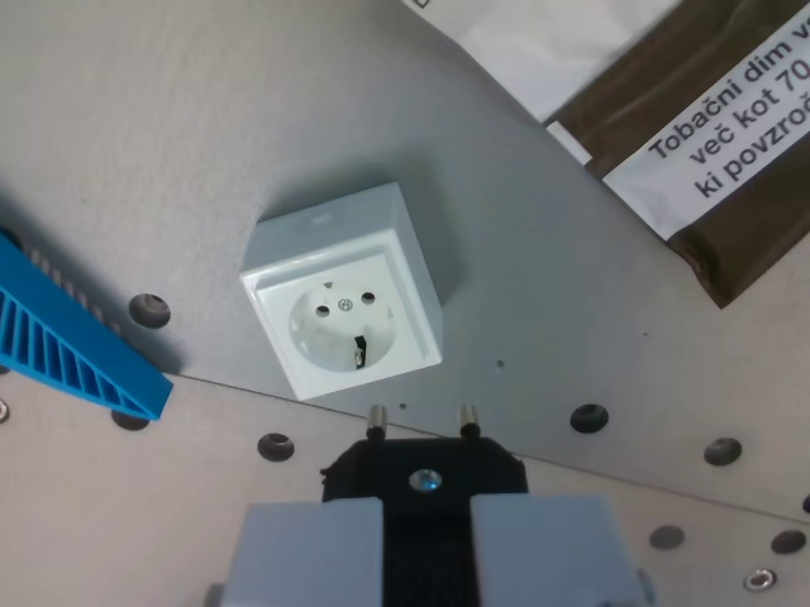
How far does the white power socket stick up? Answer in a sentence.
I'd say 0.051 m.

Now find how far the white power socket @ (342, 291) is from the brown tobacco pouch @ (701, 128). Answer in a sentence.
I'd say 0.147 m.

